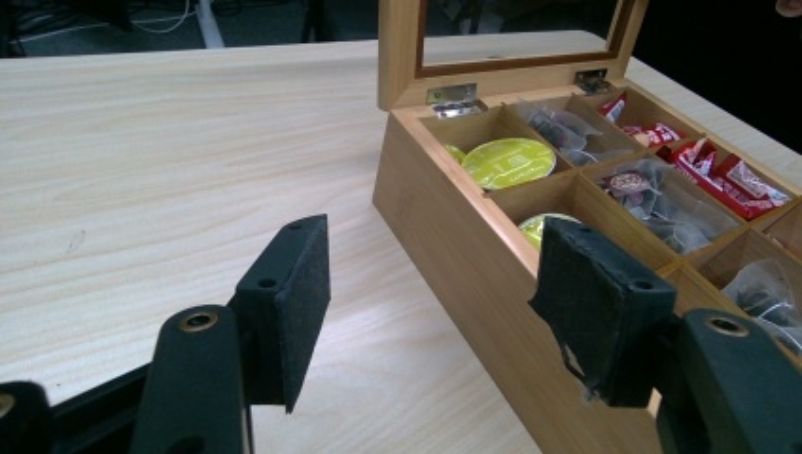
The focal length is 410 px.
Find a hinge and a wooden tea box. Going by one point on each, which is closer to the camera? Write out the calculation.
Hinge: pixel (453, 99), depth: about 25.9 cm
Wooden tea box: pixel (453, 220), depth: about 21.0 cm
Depths: 21.0 < 25.9
Closer to the camera: wooden tea box
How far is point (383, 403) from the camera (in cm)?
19.6
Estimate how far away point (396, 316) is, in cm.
23.0
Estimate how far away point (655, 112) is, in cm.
31.6
